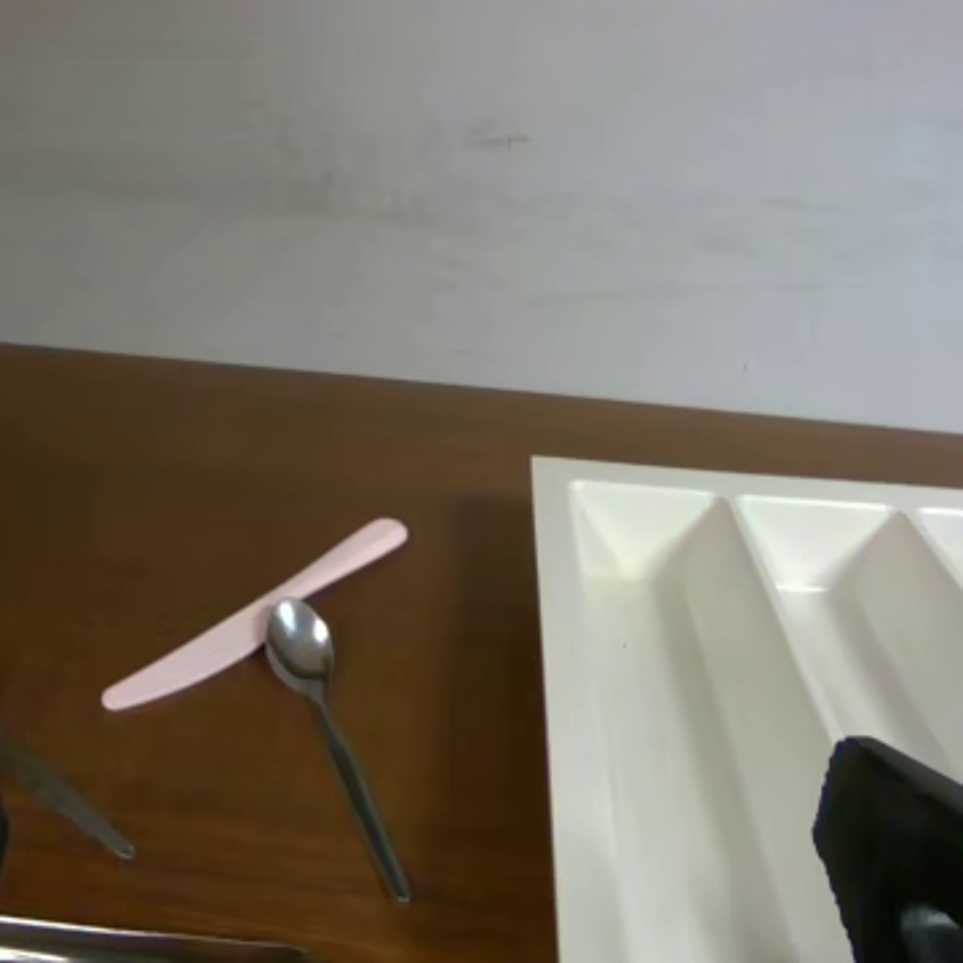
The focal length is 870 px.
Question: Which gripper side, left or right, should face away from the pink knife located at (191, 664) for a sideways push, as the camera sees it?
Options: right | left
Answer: right

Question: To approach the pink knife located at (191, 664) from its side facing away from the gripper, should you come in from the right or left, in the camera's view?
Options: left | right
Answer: left

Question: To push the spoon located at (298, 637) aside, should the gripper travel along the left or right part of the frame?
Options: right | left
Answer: left

